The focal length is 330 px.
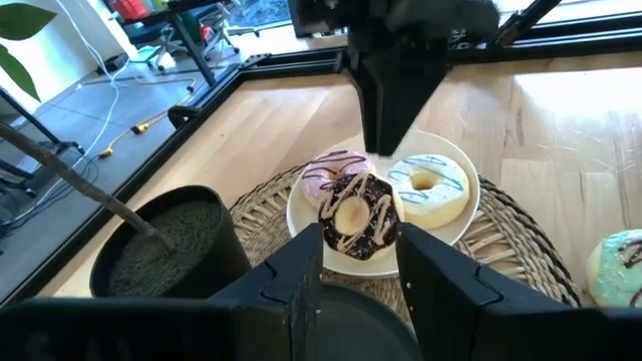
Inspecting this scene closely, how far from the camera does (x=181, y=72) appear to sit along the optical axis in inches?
152.99

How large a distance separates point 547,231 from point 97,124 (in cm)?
423.4

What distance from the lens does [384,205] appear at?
27.7 centimetres

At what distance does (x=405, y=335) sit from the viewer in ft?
0.75

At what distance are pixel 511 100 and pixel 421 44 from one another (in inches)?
10.69

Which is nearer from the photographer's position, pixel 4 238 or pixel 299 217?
pixel 299 217

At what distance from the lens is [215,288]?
263 mm

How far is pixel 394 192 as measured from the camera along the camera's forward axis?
28.4cm

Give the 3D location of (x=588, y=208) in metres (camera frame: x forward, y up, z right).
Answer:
(0.285, -0.022, 0.234)

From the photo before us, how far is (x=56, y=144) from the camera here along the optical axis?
320.3 centimetres

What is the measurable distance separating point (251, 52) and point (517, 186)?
11.981 feet

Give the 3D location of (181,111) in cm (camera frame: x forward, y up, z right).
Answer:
(64.4, 14.3, -28.5)

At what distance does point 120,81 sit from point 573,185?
5.28m

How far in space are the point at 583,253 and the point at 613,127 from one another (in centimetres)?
17.4

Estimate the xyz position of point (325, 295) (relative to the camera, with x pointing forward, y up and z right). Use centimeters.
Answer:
(27.1, -9.3, 0.1)

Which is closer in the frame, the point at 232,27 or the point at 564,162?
the point at 564,162

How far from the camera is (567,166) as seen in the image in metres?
0.32

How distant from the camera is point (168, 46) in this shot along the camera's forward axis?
14.517 ft

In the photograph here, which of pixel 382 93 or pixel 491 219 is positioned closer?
pixel 382 93

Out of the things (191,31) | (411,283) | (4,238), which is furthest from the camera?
(191,31)

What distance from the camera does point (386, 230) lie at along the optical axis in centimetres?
27.3

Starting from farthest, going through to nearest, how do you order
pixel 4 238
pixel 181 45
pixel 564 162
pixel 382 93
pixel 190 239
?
pixel 181 45 → pixel 4 238 → pixel 564 162 → pixel 190 239 → pixel 382 93

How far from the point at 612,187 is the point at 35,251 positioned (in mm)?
2891
